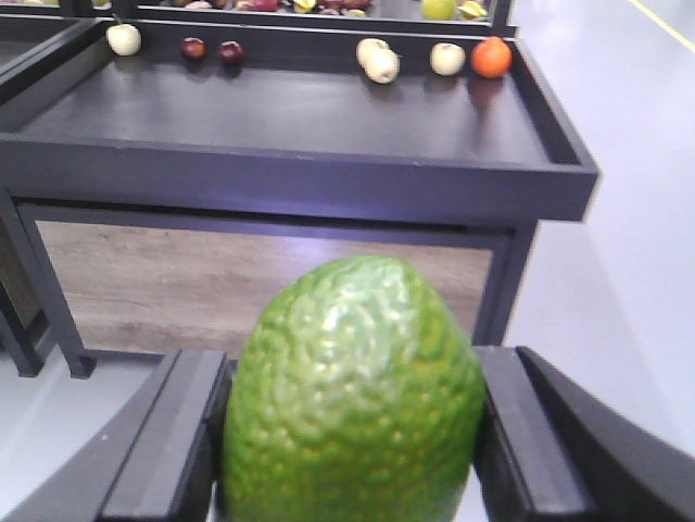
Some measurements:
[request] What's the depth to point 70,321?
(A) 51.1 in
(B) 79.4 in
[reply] A
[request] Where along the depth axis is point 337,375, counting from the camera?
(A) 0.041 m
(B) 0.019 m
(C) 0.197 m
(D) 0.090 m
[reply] D
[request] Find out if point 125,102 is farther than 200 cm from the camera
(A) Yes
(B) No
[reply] B
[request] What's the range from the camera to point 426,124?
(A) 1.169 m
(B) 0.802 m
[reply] A
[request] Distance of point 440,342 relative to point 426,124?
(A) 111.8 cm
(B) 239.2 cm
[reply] A
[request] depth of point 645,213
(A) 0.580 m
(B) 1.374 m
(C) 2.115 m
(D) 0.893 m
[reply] C
